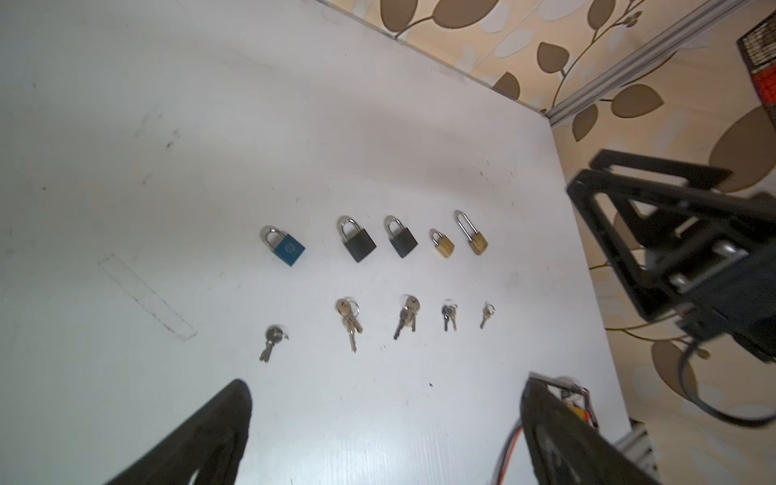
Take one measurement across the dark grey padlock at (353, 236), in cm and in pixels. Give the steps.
Physical size ≈ 5.6 cm
Edges: (340, 217), (367, 255)
Size in the image = √((367 − 340)² + (255 − 217)²) = 47 px
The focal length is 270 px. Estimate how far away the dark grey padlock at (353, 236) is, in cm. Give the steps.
Distance from the camera = focal length × physical size ÷ size in the image = 270 × 5.6 ÷ 47 = 32.2 cm
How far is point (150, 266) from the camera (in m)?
0.235
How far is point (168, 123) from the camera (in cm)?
27.0
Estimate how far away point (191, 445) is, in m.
0.067
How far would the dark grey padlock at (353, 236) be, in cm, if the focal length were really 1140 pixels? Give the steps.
Distance from the camera = focal length × physical size ÷ size in the image = 1140 × 5.6 ÷ 47 = 135.8 cm
